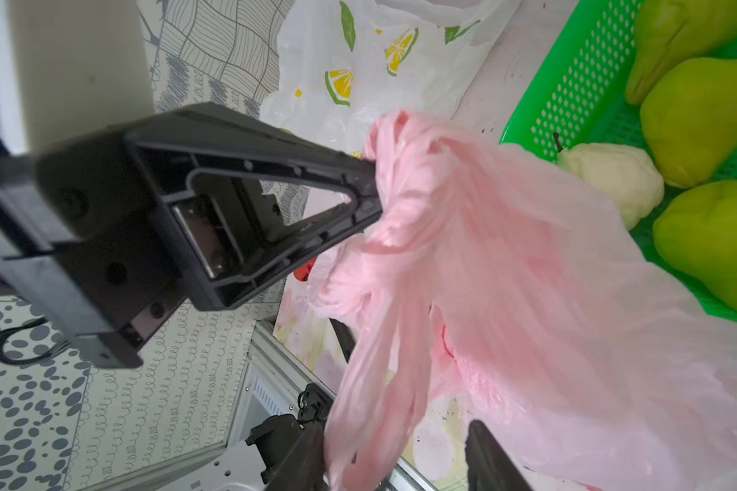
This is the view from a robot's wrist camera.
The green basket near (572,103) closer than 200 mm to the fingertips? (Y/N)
N

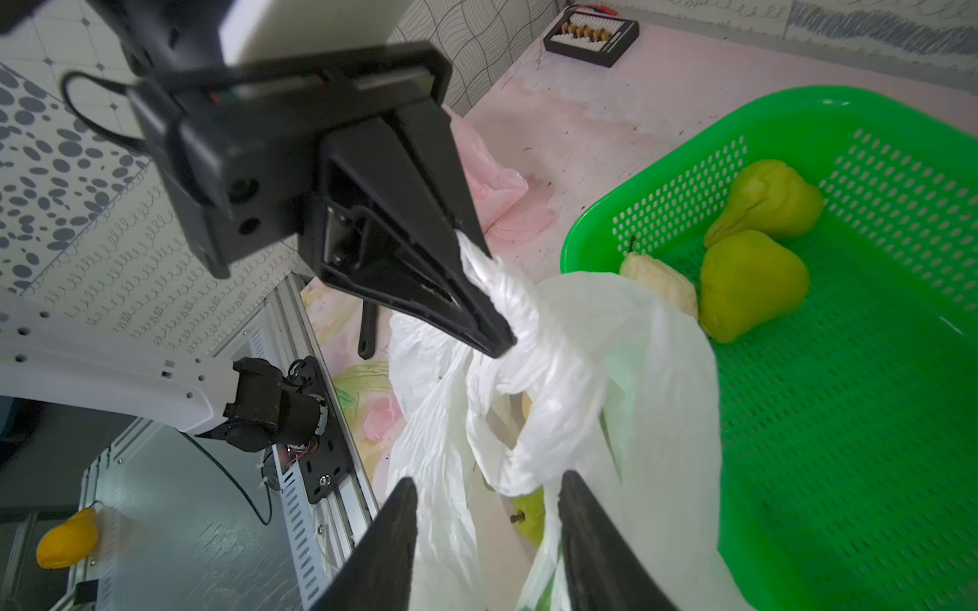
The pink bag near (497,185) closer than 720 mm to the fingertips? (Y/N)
Y

